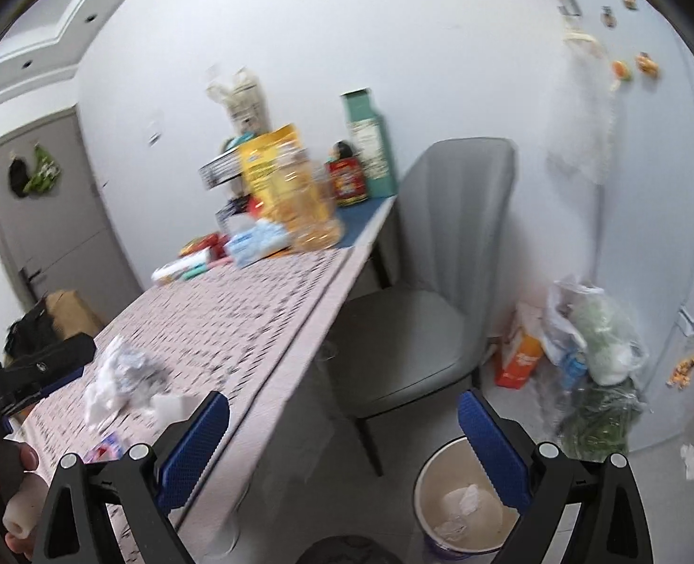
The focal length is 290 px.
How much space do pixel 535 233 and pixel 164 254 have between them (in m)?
1.847

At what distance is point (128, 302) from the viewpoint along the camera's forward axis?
166.7 cm

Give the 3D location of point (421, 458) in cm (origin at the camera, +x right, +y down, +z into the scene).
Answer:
(25.6, 58.6, 82.2)

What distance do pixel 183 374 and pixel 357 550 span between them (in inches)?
12.88

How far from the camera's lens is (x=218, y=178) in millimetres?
948

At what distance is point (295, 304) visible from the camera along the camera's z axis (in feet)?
1.360

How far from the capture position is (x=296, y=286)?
46.7cm

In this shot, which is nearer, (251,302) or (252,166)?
(251,302)

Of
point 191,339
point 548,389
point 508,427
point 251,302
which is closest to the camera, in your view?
point 508,427

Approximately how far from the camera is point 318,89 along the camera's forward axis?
0.824m

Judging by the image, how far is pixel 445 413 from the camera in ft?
3.108

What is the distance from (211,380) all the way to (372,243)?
1.263ft

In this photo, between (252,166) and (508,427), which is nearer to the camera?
(508,427)

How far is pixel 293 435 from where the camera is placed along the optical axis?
3.399 feet

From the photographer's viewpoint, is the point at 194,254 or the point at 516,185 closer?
the point at 194,254

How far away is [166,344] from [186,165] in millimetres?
1069

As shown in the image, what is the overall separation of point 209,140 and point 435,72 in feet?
3.001

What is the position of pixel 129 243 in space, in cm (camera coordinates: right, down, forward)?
(-147.6, -30.4, 156.0)

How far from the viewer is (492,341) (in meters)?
1.101

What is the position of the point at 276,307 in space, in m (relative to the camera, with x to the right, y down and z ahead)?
(-0.103, 0.037, 0.419)

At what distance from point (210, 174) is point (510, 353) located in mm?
1271

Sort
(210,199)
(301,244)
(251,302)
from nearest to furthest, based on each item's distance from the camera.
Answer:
(251,302) → (301,244) → (210,199)

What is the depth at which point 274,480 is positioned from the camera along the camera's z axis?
86.3 centimetres
